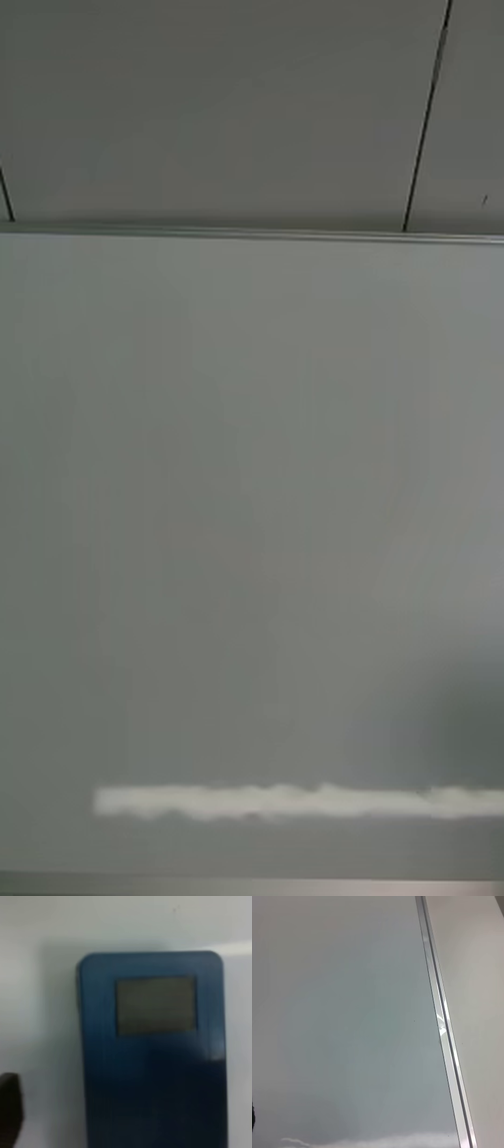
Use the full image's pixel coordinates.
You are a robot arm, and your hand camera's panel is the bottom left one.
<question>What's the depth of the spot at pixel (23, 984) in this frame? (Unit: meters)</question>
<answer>Estimated at 0.130m.</answer>
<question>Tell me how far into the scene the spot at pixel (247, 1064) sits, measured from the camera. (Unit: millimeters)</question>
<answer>I'd say 143mm.</answer>
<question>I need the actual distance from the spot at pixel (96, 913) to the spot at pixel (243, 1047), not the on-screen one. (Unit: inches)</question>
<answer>About 3.4in, straight-line.</answer>
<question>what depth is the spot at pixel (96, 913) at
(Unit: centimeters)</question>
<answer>Roughly 13.2cm from the viewpoint.</answer>
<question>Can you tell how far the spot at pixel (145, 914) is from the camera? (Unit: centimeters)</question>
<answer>About 13.6cm.</answer>
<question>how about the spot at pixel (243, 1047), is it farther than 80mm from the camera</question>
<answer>yep</answer>
